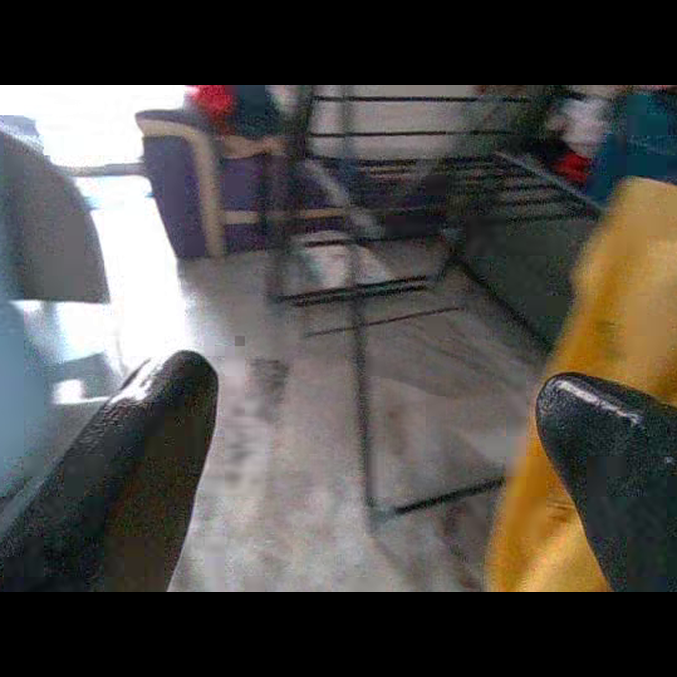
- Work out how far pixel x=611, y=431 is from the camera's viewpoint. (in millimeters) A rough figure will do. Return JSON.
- {"estimate_mm": 80}
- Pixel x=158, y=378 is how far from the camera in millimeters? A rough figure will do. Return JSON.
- {"estimate_mm": 86}
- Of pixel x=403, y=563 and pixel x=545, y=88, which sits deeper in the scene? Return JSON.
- {"estimate": "pixel x=545, y=88"}
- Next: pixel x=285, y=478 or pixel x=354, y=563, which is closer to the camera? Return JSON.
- {"estimate": "pixel x=354, y=563"}
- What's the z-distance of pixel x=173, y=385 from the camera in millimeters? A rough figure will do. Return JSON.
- {"estimate_mm": 85}
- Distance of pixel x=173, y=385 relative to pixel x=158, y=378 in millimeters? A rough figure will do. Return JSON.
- {"estimate_mm": 3}
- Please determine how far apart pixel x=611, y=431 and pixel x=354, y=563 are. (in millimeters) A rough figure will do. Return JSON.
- {"estimate_mm": 915}
